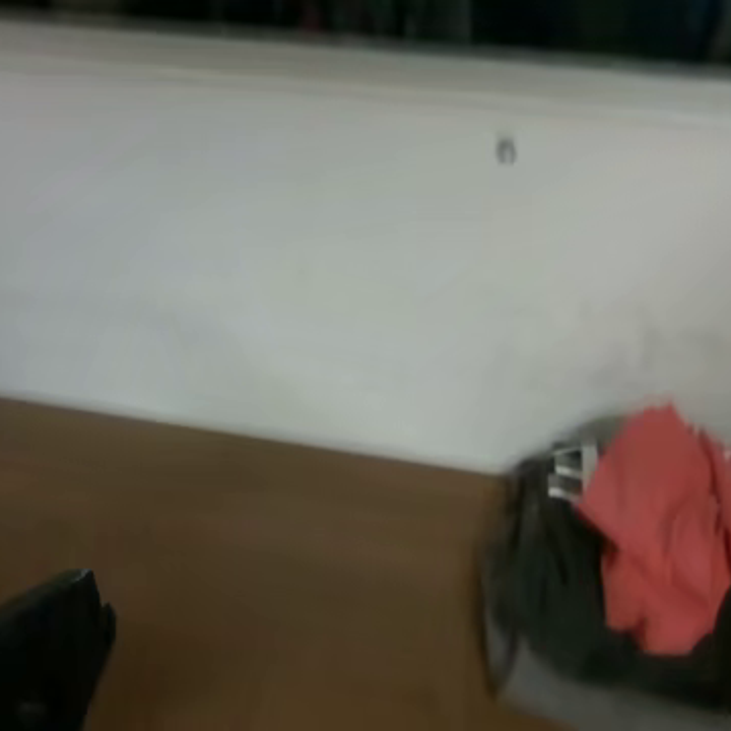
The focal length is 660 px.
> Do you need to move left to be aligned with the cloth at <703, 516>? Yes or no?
no
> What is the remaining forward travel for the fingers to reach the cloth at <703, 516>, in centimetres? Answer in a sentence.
The gripper's remaining advance to be level with the cloth at <703, 516> is 32.2 centimetres.
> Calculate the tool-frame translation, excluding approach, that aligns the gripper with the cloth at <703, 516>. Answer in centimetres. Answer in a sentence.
To center the cloth at <703, 516> on the tool axis, the gripper moves 21.3 centimetres to the right and 23.1 centimetres down.
